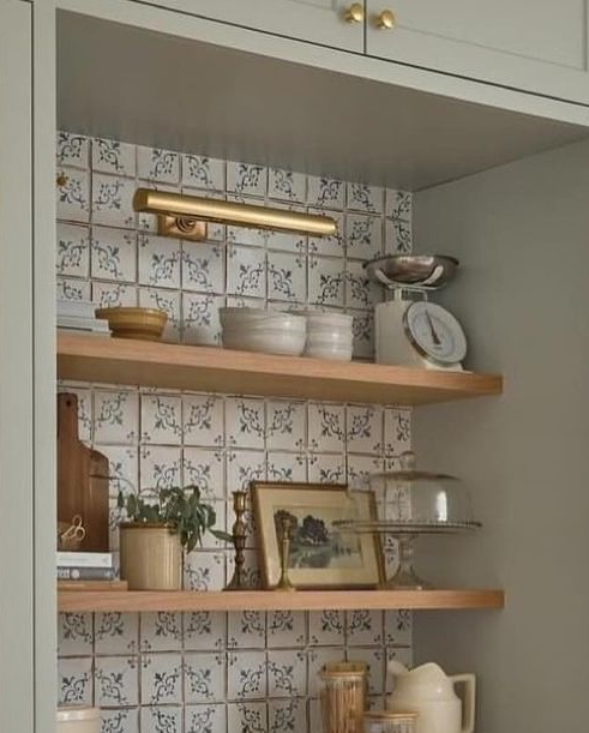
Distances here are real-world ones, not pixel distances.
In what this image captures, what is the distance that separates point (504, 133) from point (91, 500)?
1016mm

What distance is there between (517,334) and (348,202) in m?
0.46

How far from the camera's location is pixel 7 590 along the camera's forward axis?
7.01 feet

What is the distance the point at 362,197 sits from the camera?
3.28 m

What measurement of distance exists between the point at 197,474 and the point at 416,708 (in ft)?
2.02

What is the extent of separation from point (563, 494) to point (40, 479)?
3.77 feet

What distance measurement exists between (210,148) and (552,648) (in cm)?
115

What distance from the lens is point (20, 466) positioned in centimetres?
217

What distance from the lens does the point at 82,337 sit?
97.8 inches

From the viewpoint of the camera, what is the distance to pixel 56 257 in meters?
2.58

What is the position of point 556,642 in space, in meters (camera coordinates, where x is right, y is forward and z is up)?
(0.50, 2.90, -0.52)

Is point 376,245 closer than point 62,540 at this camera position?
No

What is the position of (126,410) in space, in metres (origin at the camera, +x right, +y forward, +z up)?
(-0.31, 2.88, -0.08)

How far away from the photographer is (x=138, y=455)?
2.88 meters

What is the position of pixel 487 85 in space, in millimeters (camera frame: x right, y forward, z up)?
(332, 2743, 480)

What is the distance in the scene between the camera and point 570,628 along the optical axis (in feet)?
9.43

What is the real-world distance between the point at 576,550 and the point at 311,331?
2.11ft

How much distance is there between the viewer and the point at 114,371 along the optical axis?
8.80ft

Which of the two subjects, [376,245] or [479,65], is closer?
[479,65]

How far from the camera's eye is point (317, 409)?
315 centimetres

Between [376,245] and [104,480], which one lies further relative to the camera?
[376,245]
